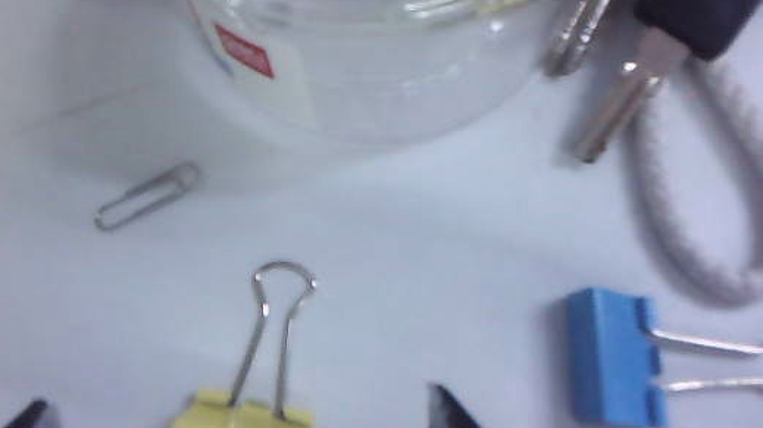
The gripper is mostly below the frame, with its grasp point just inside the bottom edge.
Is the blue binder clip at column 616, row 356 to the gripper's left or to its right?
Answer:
Right
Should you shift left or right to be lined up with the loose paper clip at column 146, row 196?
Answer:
Left
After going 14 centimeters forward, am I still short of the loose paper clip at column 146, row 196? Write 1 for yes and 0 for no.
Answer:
0
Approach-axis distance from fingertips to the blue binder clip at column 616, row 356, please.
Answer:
Approx. 31 millimeters
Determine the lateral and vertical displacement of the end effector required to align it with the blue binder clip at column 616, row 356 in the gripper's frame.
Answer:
70 millimeters to the right and 21 millimeters down
